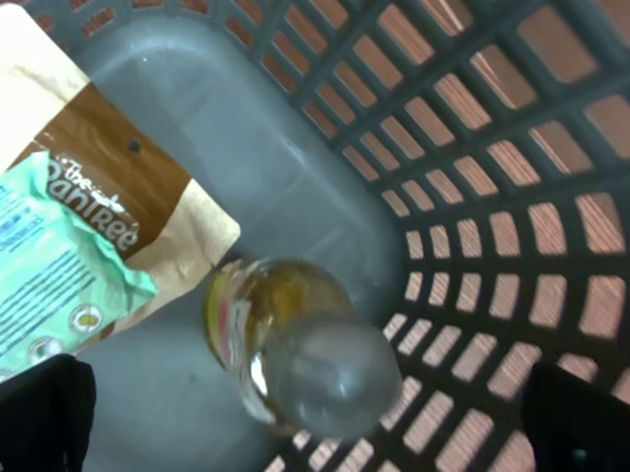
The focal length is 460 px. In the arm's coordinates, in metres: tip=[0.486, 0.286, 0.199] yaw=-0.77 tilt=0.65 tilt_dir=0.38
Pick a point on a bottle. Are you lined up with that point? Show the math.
Bottle: pixel (308, 359)
Where the gripper would land if it went straight down: (283, 369)
Gap right in the picture ≈ 0.005 m
Gap up in the picture ≈ 0.002 m
Picture right, in the arm's axes = (cos(yaw), sin(yaw)) = (cos(-0.77), sin(-0.77)) = (0.718, -0.696)
Picture up, in the arm's axes = (-sin(yaw), cos(yaw)) = (0.696, 0.718)
Move = gap right × picture right + gap up × picture up = 0.005 × (0.718, -0.696) + 0.002 × (0.696, 0.718) = (0.005, -0.002) m
Target = tip + move = (0.486, 0.286) + (0.005, -0.002) = (0.491, 0.284) m
Length of the move = √(0.005² + (-0.002)²) = 0.005 m
Lined up (within 0.02 m)? 0.005 < 0.02, so yes
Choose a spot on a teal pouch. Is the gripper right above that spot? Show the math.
Teal pouch: pixel (13, 282)
Where the gripper would land if it went straight down: (283, 369)
Gap right in the picture ≈ -0.086 m
Gap up in the picture ≈ 0.018 m
Picture right, in the arm's axes = (cos(yaw), sin(yaw)) = (cos(-0.77), sin(-0.77)) = (0.718, -0.696)
Picture up, in the arm's axes = (-sin(yaw), cos(yaw)) = (0.696, 0.718)
Move = gap right × picture right + gap up × picture up = -0.086 × (0.718, -0.696) + 0.018 × (0.696, 0.718) = (-0.049, 0.073) m
Target = tip + move = (0.486, 0.286) + (-0.049, 0.073) = (0.437, 0.359) m
Length of the move = √((-0.049)² + 0.073²) = 0.088 m
Lined up (within 0.02 m)? 0.088 ≥ 0.02, so no
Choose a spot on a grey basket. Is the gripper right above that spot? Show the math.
Grey basket: pixel (481, 116)
Where the gripper would land if it went straight down: (283, 369)
Gap right in the picture ≈ 0.089 m
Gap up in the picture ≈ 0.086 m
Picture right, in the arm's axes = (cos(yaw), sin(yaw)) = (cos(-0.77), sin(-0.77)) = (0.718, -0.696)
Picture up, in the arm's axes = (-sin(yaw), cos(yaw)) = (0.696, 0.718)
Move = gap right × picture right + gap up × picture up = 0.089 × (0.718, -0.696) + 0.086 × (0.696, 0.718) = (0.124, 0.000) m
Target = tip + move = (0.486, 0.286) + (0.124, 0.000) = (0.610, 0.286) m
Length of the move = √(0.124² + 0.000²) = 0.124 m
Lined up (within 0.02 m)? 0.124 ≥ 0.02, so no
